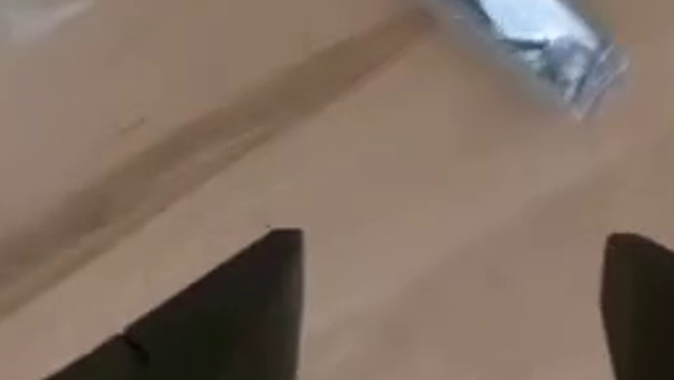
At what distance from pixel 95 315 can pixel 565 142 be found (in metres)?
0.104

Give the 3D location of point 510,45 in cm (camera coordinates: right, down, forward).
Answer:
(3.5, -2.9, 16.8)

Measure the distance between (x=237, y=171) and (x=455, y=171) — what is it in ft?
0.148

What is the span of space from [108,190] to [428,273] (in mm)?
70

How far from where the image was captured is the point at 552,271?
19.2cm

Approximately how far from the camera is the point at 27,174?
0.543 ft

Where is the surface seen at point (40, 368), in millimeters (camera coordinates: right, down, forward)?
(-61, 36, 183)

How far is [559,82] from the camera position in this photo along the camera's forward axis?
0.172 meters

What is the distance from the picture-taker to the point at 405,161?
6.91 inches

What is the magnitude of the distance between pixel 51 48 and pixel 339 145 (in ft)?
0.189

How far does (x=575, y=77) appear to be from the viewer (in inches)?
6.76

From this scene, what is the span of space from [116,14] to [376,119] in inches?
2.11

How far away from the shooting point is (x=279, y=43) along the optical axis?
0.162 meters

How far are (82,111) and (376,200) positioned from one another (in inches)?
2.39

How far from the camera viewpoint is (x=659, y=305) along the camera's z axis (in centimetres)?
8.8

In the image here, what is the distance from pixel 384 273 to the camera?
0.609 feet

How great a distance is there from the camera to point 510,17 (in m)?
0.164

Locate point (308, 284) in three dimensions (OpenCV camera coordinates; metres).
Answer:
(-0.006, 0.020, 0.184)
